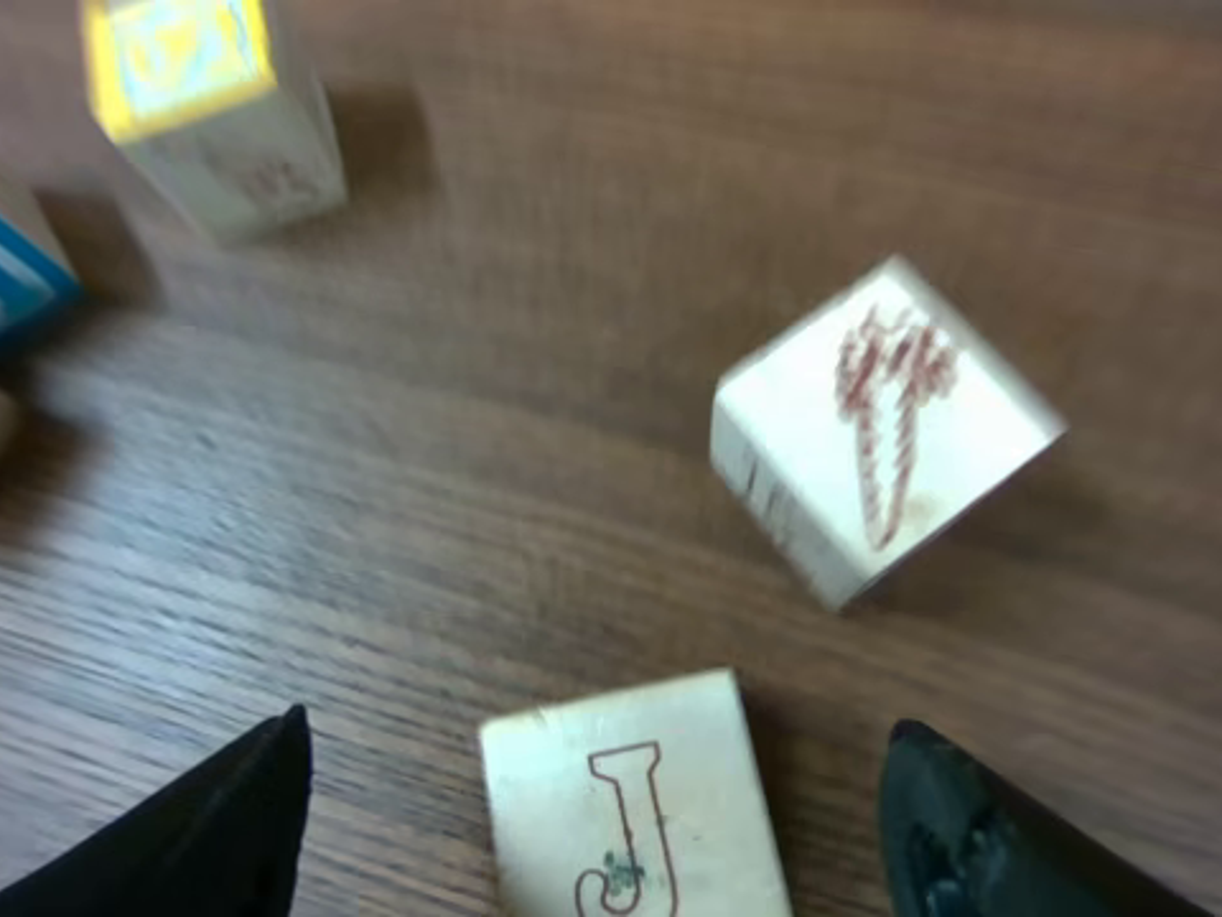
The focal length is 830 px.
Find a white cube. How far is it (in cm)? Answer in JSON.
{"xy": [877, 419], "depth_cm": 10.1}
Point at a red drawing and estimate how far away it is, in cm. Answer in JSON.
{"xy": [622, 765], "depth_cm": 9.1}
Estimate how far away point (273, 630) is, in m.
0.131
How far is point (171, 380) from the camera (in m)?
0.148
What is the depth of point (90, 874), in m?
0.059
